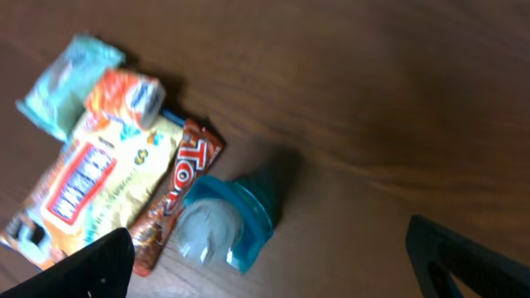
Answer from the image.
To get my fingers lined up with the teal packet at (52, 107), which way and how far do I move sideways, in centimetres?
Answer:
24.1 centimetres to the left
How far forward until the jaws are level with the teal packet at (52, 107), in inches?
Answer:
8.7 inches
